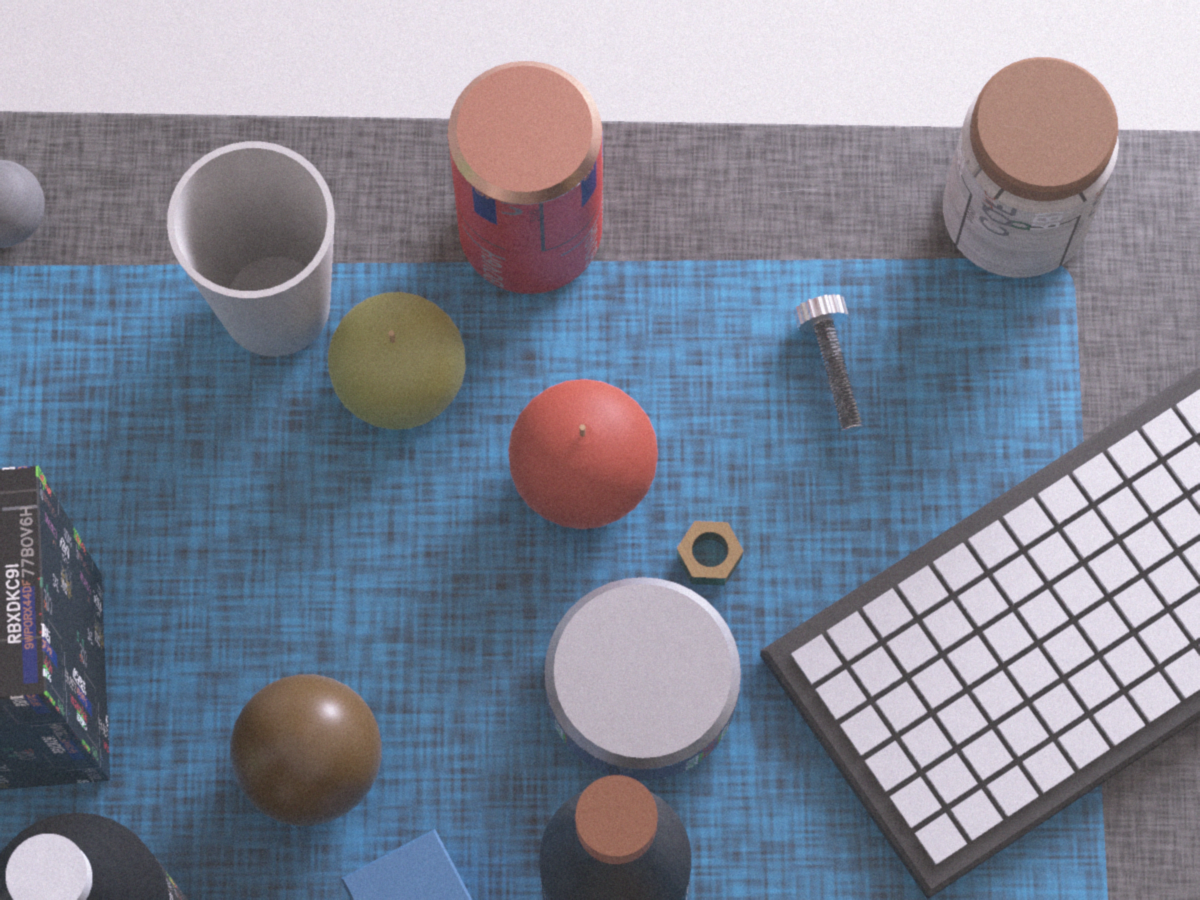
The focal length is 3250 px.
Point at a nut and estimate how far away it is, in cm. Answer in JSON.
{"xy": [715, 534], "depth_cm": 145.0}
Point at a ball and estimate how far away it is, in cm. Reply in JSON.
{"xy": [305, 750], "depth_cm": 136.7}
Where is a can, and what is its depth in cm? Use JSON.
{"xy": [527, 176], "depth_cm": 138.0}
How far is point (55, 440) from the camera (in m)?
1.47
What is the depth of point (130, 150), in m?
1.52
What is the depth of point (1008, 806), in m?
1.41
